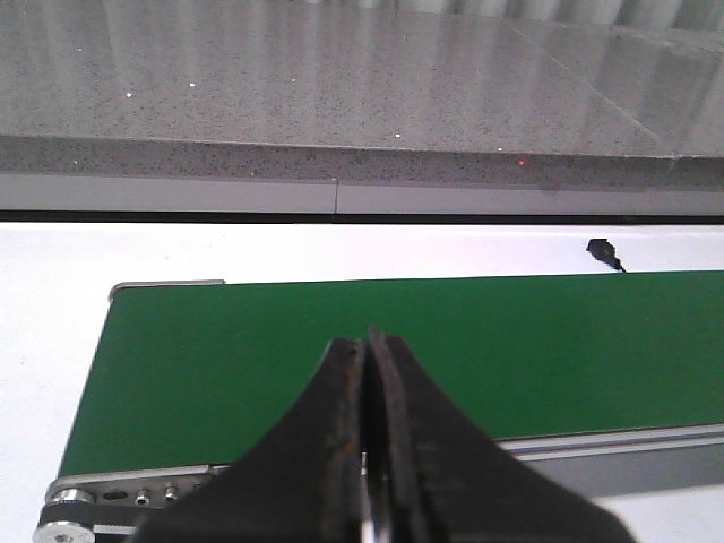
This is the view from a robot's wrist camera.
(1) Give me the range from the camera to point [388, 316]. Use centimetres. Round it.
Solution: 41 cm
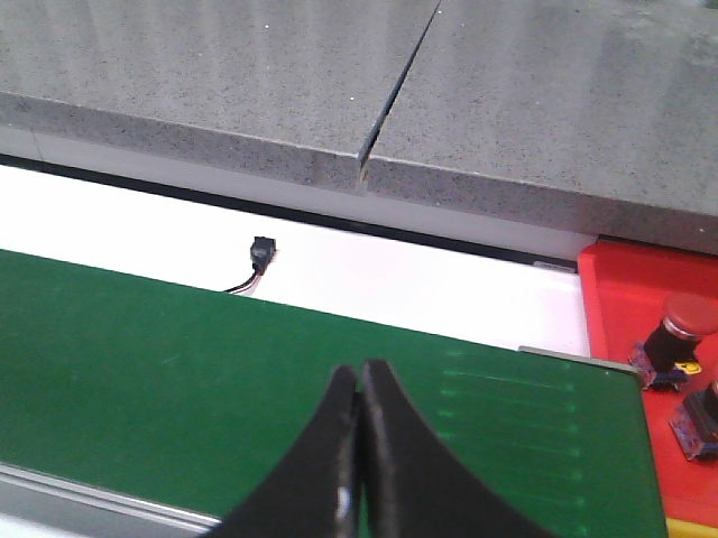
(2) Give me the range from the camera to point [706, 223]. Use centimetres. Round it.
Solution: 45 cm
